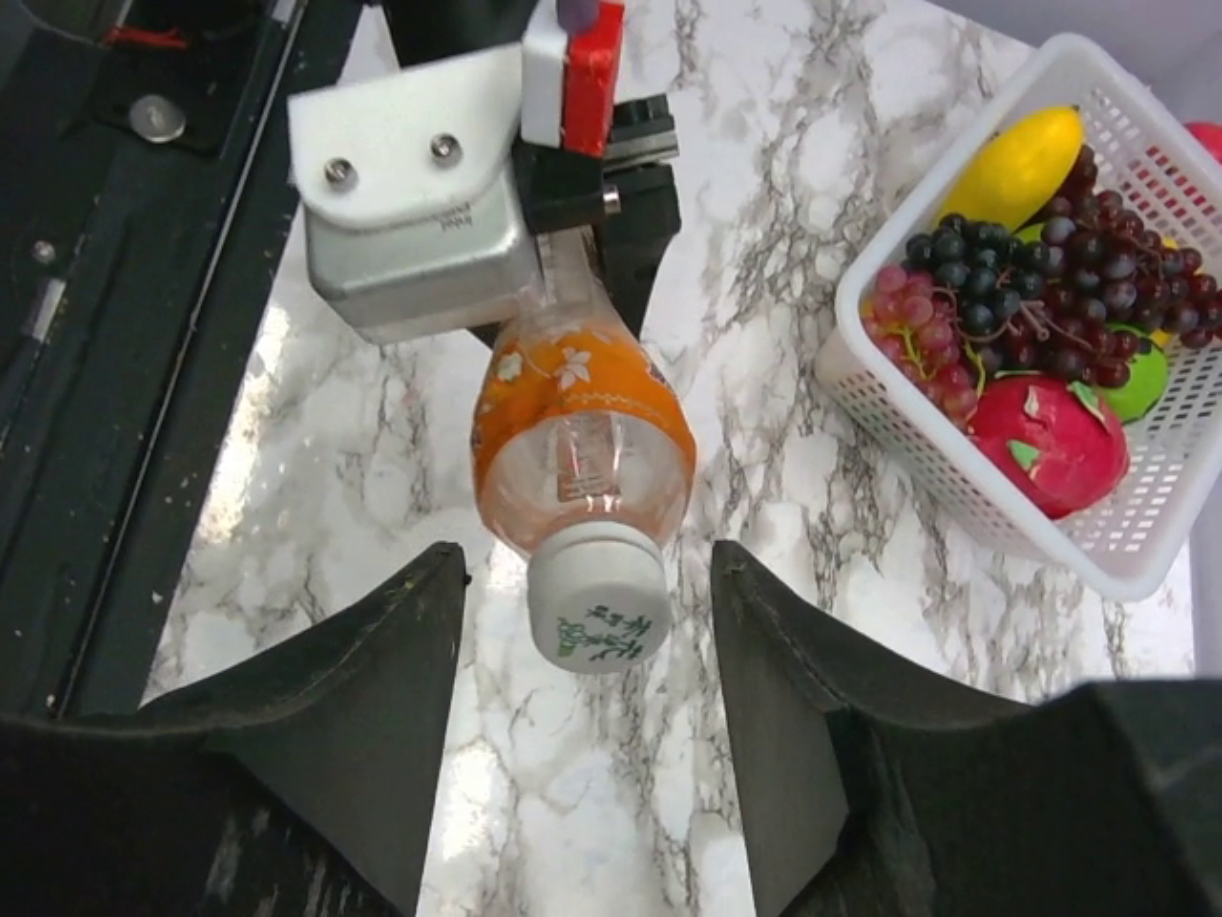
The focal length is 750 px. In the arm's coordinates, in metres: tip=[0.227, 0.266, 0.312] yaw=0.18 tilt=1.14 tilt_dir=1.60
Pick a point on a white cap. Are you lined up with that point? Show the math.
White cap: at (596, 577)
Spot straight below the gripper: (585, 561)
Error right in the picture ≈ 0.000 m
Error up in the picture ≈ -0.003 m
Picture right, in the arm's axes = (cos(yaw), sin(yaw)) = (cos(0.18), sin(0.18)) = (0.984, 0.179)
Picture up, in the arm's axes = (-sin(yaw), cos(yaw)) = (-0.179, 0.984)
Move = error right * picture right + error up * picture up = 0.000 * (0.984, 0.179) + (-0.003) * (-0.179, 0.984) = (0.001, -0.003) m
Target = tip + move = (0.227, 0.266) + (0.001, -0.003) = (0.228, 0.263) m
Length of the move = sqrt(0.001^2 + (-0.003)^2) = 0.003 m
Lined up (within 0.02 m)? 0.003 < 0.02, so yes
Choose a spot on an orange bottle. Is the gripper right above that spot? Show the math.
Orange bottle: at (583, 447)
Spot straight below the gripper: (585, 561)
Error right in the picture ≈ 0.003 m
Error up in the picture ≈ 0.027 m
Picture right, in the arm's axes = (cos(yaw), sin(yaw)) = (cos(0.18), sin(0.18)) = (0.984, 0.179)
Picture up, in the arm's axes = (-sin(yaw), cos(yaw)) = (-0.179, 0.984)
Move = error right * picture right + error up * picture up = 0.003 * (0.984, 0.179) + 0.027 * (-0.179, 0.984) = (-0.002, 0.027) m
Target = tip + move = (0.227, 0.266) + (-0.002, 0.027) = (0.225, 0.293) m
Length of the move = sqrt((-0.002)^2 + 0.027^2) = 0.027 m
Lined up (within 0.02 m)? 0.027 >= 0.02, so no
